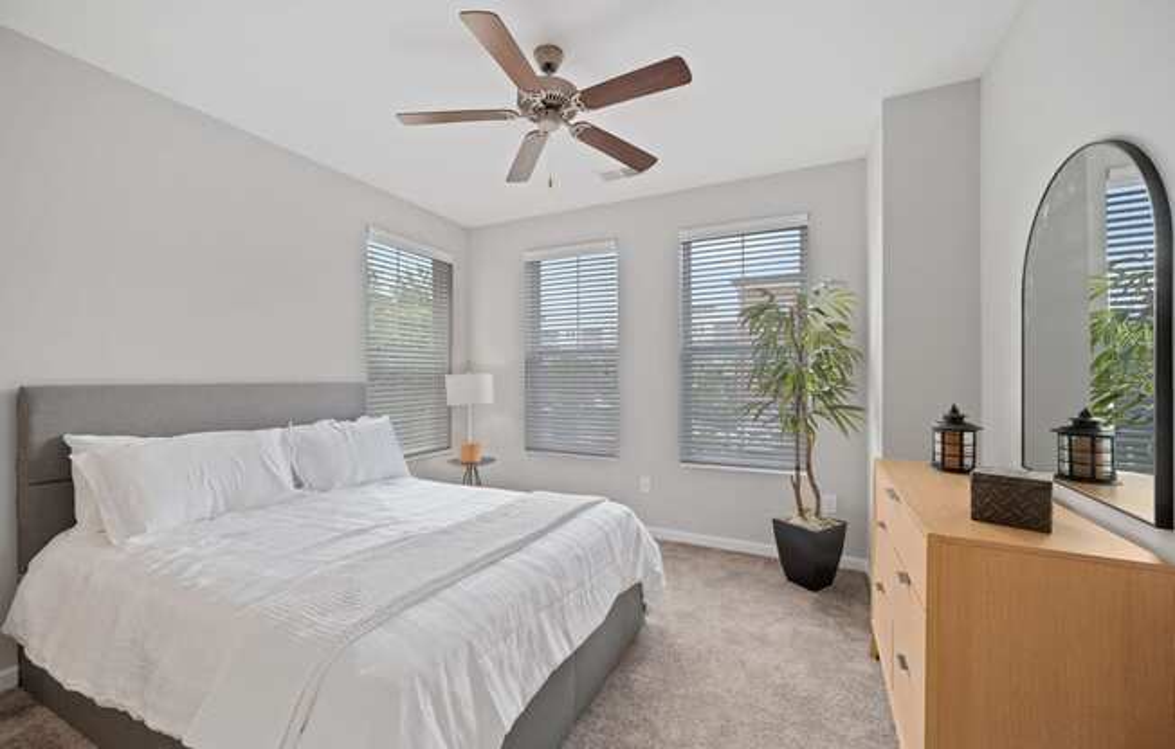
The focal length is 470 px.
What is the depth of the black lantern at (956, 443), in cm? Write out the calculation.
Edge pixels: (955, 404), (955, 472)
Physical size ≈ 26.7 cm
Size in pixels = 472 - 404 = 68 px
Distance from the camera = focal length * physical size / size in pixels = 470 * 26.7 / 68 = 184.5 cm
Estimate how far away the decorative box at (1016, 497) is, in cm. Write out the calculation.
Edge pixels: (970, 501), (1052, 501)
Physical size ≈ 20.9 cm
Size in pixels = 1052 - 970 = 82 px
Distance from the camera = focal length * physical size / size in pixels = 470 * 20.9 / 82 = 119.8 cm
